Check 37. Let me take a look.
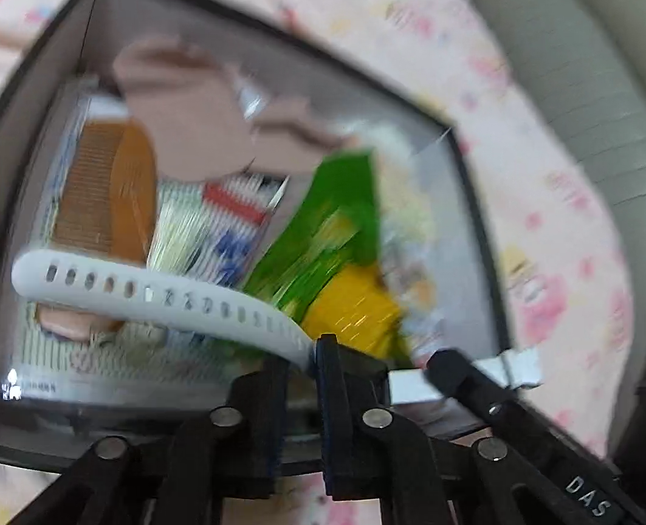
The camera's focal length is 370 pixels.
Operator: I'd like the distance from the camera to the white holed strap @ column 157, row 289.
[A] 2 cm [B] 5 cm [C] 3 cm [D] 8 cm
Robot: D
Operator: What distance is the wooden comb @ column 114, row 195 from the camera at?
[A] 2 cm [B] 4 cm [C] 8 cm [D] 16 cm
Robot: D
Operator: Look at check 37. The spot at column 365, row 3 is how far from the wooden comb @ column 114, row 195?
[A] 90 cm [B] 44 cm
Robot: B
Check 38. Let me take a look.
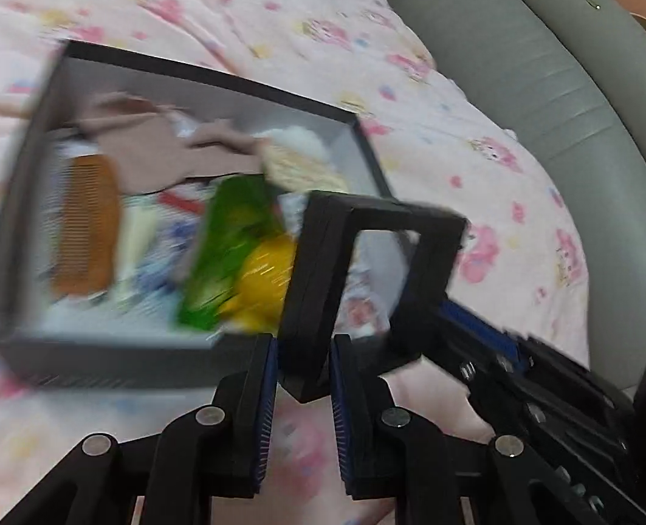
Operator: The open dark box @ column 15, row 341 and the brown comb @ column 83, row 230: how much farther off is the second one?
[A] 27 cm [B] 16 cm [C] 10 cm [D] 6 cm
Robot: C
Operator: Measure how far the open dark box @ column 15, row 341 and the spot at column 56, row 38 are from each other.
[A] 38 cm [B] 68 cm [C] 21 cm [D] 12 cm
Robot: A
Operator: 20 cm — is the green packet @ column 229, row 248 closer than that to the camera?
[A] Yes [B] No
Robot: B
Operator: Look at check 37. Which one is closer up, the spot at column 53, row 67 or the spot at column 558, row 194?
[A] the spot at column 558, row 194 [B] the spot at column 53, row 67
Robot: B
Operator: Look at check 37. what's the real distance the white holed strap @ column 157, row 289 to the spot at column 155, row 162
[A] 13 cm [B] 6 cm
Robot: A
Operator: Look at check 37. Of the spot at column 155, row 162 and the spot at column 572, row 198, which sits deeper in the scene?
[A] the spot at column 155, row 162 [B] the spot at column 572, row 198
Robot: B
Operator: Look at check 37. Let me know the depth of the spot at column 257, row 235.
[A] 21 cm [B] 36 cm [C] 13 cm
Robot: A
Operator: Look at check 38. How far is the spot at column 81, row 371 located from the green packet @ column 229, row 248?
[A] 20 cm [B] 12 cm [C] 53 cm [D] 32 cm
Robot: B
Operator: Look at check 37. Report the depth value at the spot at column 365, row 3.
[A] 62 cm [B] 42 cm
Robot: B
